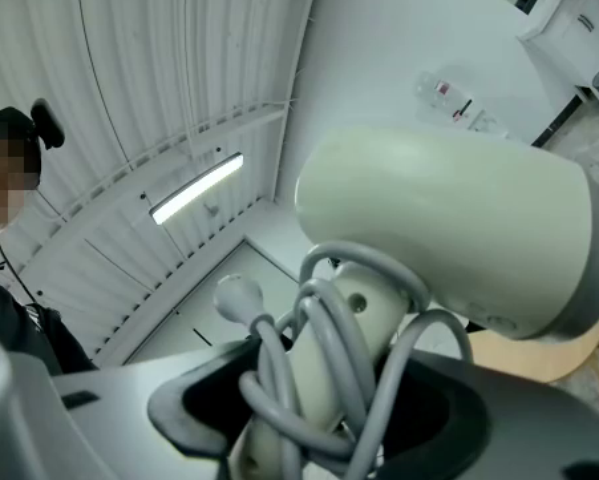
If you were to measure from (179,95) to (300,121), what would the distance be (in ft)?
5.198

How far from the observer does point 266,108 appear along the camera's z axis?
226.7 centimetres

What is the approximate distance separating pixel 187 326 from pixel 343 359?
3476 millimetres

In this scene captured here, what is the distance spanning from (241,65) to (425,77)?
66.86 inches

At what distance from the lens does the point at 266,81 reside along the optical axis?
2.020 meters

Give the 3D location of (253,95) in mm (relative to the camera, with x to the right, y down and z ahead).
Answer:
(-553, -1658, 2025)

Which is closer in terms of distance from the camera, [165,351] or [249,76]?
[249,76]

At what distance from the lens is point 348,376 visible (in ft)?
0.197

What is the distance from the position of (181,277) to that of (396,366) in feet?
11.222

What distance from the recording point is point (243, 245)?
11.837 feet

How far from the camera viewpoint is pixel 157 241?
2.207m

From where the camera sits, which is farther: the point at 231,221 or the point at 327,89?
the point at 231,221

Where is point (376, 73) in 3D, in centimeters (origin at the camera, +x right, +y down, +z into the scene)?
(73.6, -167.7, 160.6)

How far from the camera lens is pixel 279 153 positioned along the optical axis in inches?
116.68

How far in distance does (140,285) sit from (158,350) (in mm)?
1090

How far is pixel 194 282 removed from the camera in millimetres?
2954

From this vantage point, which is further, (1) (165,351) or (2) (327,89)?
(1) (165,351)

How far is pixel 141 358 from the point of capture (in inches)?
93.77

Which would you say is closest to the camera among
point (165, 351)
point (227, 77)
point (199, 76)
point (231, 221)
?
point (199, 76)

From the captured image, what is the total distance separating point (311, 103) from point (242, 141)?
0.995 meters

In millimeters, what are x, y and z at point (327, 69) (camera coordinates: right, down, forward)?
(275, -1893, 1847)

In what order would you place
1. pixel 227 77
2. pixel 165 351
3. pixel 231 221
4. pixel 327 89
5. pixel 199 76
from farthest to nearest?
pixel 231 221
pixel 165 351
pixel 327 89
pixel 227 77
pixel 199 76

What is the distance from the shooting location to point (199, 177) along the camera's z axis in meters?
1.768
